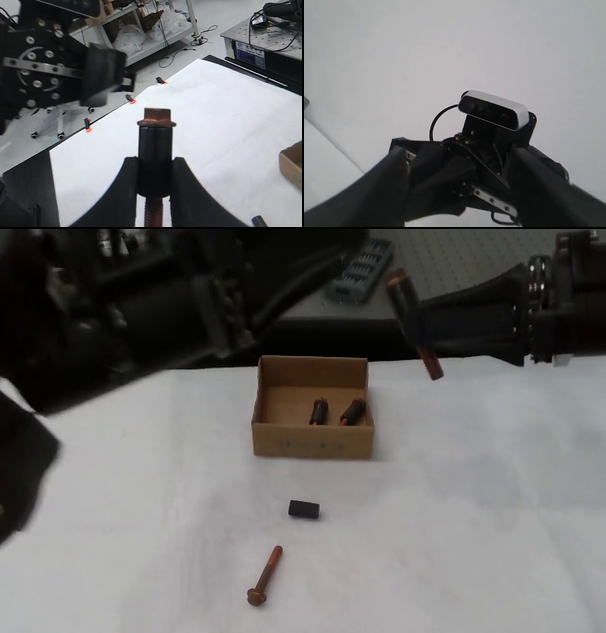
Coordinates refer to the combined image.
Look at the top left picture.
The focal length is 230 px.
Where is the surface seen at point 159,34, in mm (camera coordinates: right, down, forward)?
(64, -788, 2634)

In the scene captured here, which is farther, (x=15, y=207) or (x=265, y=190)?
(x=15, y=207)

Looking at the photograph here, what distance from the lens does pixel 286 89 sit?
568 mm

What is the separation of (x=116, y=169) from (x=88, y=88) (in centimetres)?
43.8

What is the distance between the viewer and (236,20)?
2416 millimetres

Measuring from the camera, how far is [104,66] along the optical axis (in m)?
0.168

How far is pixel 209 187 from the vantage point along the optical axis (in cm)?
44.2

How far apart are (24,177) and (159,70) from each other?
69.02 inches

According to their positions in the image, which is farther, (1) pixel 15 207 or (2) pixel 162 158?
(1) pixel 15 207

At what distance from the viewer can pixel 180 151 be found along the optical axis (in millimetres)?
536

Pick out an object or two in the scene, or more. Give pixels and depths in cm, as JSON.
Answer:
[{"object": "black sleeve", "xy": [154, 158], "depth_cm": 11.2}]

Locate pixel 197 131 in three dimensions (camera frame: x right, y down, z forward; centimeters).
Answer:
(10.7, 6.7, 56.5)

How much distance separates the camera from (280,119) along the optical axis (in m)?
0.500

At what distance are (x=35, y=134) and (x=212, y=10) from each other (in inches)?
96.53

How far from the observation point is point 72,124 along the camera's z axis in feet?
7.462

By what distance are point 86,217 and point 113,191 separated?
0.016 meters

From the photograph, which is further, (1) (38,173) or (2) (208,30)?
(2) (208,30)

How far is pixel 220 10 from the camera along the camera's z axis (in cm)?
279.2
